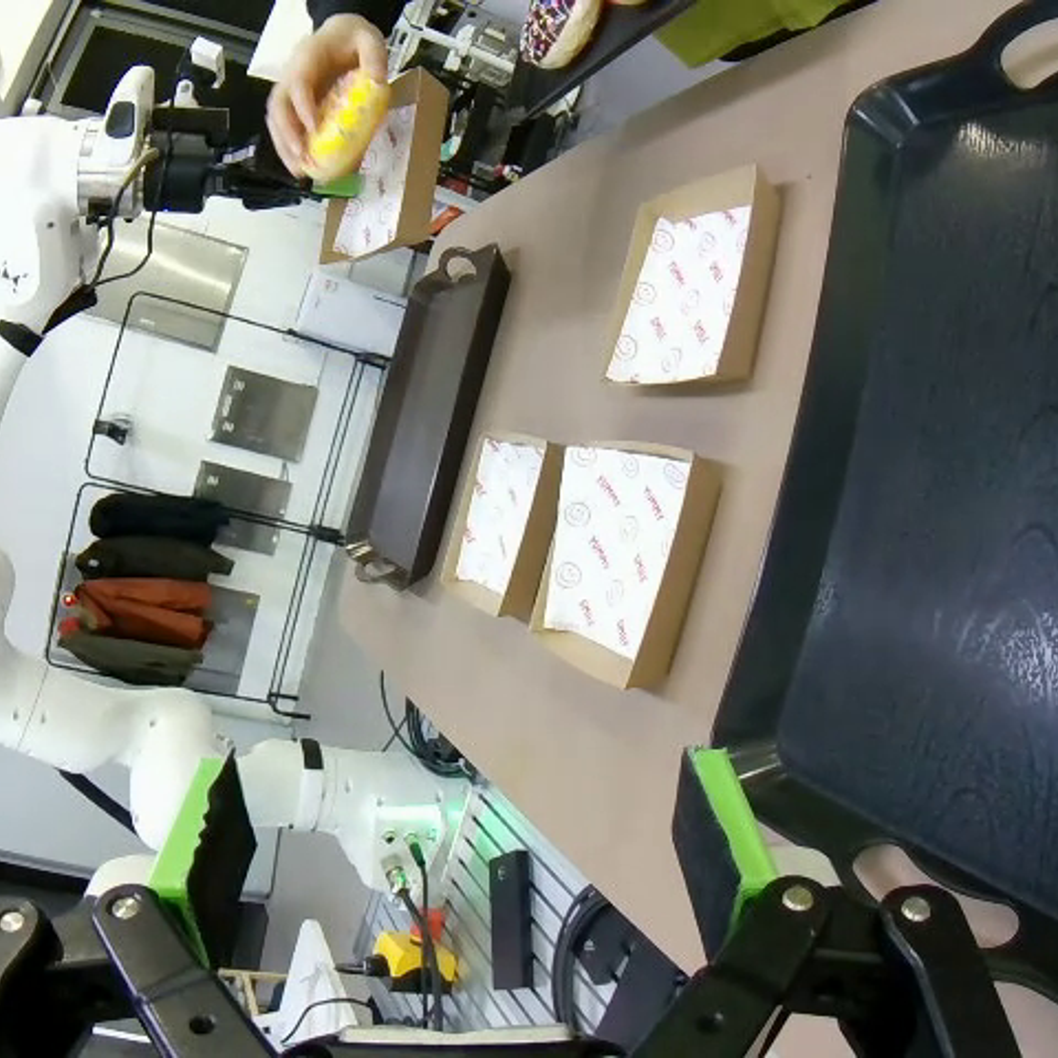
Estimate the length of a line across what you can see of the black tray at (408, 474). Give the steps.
Real span ≈ 41.8 cm
Opposite edges: (380, 581), (469, 251)
Apparent span = sqrt((469 - 380)^2 + (581 - 251)^2) = 342 px
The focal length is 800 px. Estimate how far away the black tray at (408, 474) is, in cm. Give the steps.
Distance = focal length * real span / apparent span = 800 * 41.8 / 342 = 97.8 cm
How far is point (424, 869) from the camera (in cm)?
94.0
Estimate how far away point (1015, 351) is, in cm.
27.6
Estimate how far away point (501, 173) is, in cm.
296.7
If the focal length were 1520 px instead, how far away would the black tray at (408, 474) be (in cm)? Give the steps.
Distance = focal length * real span / apparent span = 1520 * 41.8 / 342 = 185.8 cm
